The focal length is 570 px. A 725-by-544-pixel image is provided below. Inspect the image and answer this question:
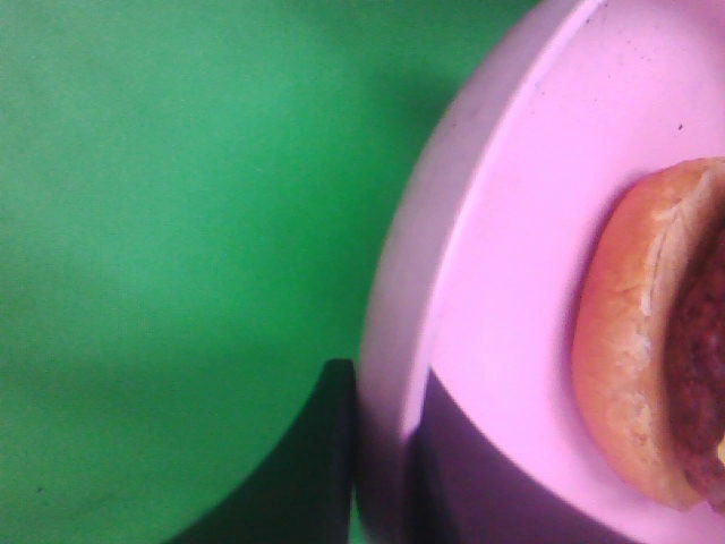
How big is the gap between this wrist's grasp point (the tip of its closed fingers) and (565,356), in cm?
6.8

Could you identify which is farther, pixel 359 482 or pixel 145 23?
pixel 145 23

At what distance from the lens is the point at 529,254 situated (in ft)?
0.476

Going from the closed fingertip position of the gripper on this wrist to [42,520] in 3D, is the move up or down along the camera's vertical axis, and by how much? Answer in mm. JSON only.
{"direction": "down", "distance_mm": 56}

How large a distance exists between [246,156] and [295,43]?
0.041 meters

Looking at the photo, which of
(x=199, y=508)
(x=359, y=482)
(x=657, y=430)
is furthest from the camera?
(x=199, y=508)

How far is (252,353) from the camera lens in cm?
21.3

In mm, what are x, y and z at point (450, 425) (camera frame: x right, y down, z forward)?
(14, 27, 88)

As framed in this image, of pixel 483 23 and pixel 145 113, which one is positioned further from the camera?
pixel 483 23

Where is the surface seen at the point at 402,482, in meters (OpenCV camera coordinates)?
(0.005, 0.029, 0.072)

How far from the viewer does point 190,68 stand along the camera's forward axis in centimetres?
17.3

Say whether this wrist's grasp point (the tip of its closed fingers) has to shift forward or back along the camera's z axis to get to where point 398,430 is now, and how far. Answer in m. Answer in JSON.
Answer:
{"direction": "back", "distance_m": 0.035}

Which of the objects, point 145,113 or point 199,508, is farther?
point 199,508

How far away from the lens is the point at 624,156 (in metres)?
0.156

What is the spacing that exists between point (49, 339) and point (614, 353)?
16.0cm

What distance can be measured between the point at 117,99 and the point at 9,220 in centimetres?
4.4

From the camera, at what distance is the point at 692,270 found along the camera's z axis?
0.152 meters

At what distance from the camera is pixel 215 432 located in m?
0.214

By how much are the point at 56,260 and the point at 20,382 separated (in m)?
0.039

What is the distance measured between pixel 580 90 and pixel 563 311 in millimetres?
59

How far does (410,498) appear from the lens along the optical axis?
68 millimetres

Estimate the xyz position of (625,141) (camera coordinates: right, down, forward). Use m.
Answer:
(0.071, -0.030, 0.154)

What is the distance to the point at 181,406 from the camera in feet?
0.666

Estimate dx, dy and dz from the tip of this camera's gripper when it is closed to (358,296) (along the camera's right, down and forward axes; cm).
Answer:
(-0.2, -1.3, 11.6)

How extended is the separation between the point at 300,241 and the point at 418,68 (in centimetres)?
8.2

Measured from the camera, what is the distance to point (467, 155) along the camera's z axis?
0.090 meters

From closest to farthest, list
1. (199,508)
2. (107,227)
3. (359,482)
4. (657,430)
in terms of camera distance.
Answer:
1. (359,482)
2. (657,430)
3. (107,227)
4. (199,508)
